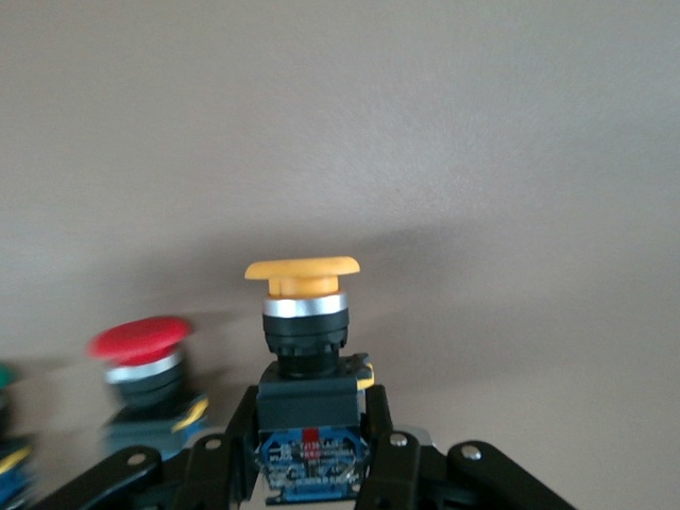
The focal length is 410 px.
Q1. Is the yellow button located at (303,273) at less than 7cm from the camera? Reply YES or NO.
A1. NO

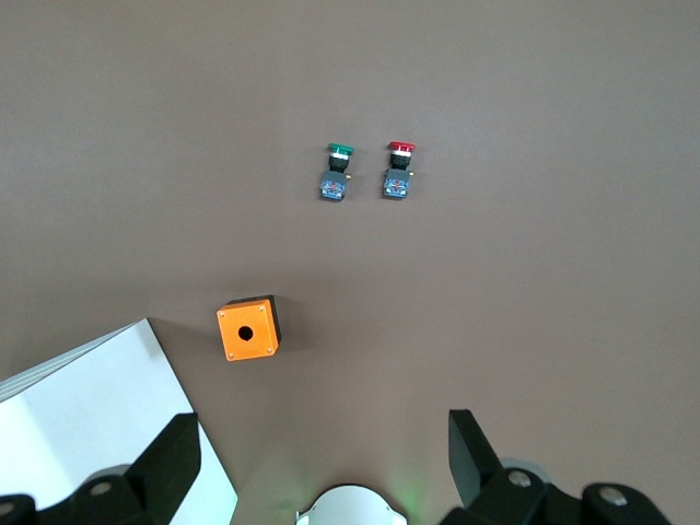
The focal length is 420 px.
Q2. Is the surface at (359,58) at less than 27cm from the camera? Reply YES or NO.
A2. NO

